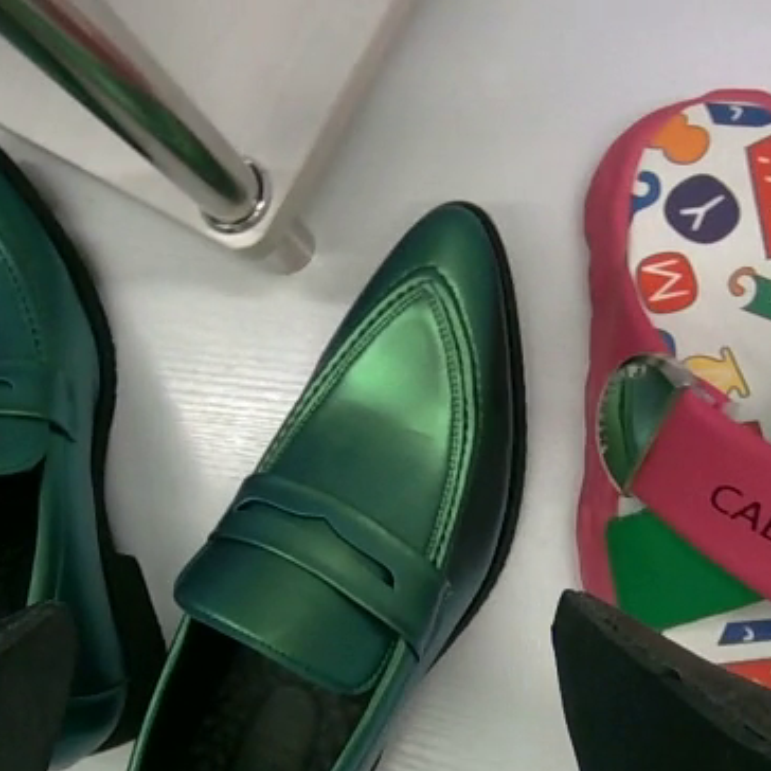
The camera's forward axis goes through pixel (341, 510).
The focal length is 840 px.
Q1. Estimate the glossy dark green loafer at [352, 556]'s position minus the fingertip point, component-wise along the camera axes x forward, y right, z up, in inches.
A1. (5.9, 0.4, 0.1)

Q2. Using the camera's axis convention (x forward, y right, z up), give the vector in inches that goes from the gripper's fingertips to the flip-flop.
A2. (4.0, 5.1, 1.5)

